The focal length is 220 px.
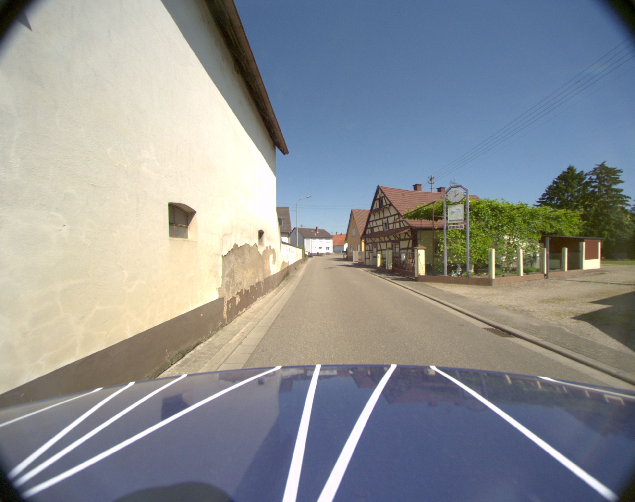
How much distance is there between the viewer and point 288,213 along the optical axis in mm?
38718

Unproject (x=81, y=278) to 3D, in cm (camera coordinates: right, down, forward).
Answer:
(-196, 20, 184)

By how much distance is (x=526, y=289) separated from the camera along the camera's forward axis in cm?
856

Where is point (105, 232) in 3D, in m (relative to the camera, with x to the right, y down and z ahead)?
(-1.96, -0.19, 2.05)

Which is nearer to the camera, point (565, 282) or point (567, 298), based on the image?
point (567, 298)

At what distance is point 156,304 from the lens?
2.65 m

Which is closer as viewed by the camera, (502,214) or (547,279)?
(547,279)

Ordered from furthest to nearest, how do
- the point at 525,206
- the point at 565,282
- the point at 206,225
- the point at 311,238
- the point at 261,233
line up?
the point at 311,238 → the point at 525,206 → the point at 565,282 → the point at 261,233 → the point at 206,225

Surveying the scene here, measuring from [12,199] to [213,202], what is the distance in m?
2.65

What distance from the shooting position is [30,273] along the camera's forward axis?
153 centimetres

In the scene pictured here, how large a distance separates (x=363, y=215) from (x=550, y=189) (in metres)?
39.1

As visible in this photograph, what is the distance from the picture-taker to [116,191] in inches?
84.9

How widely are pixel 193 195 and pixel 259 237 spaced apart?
12.5 feet

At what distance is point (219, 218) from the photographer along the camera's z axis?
4.26 metres

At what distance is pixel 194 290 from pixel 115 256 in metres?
1.37

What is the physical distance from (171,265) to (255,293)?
11.6ft

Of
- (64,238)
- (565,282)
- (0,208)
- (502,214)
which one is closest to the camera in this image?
(0,208)

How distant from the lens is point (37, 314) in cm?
156

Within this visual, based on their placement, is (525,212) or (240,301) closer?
(240,301)

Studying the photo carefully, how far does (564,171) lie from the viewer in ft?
136

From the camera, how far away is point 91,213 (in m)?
1.93

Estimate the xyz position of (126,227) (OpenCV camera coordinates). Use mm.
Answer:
(-1954, -260, 2270)

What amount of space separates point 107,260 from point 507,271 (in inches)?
637
